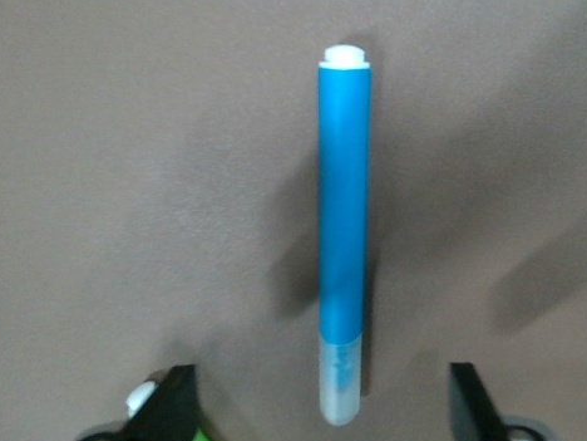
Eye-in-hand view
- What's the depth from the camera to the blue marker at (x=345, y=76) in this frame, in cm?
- 13.6 centimeters
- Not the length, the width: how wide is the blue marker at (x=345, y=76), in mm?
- 15 millimeters
